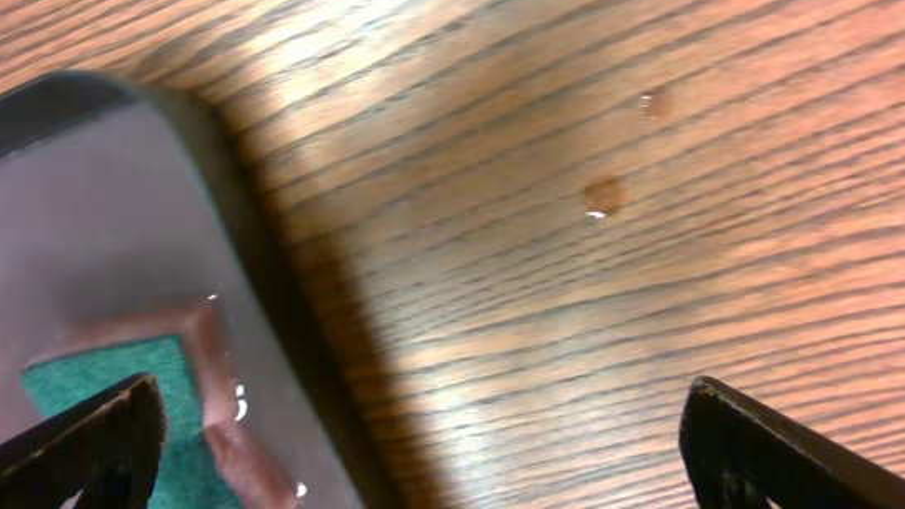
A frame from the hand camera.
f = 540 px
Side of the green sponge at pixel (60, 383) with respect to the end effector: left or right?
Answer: Left.
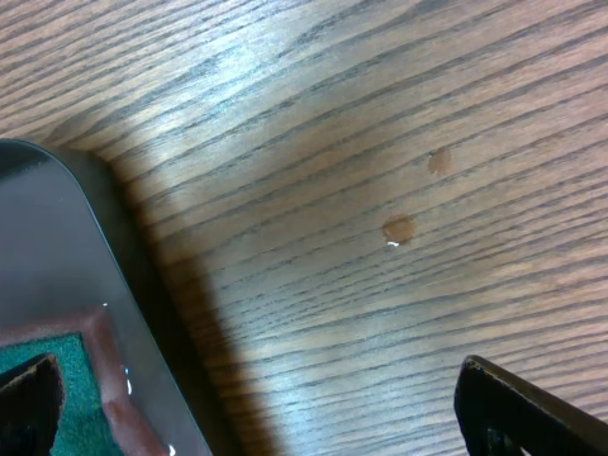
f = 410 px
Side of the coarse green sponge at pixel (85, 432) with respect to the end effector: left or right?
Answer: Left.
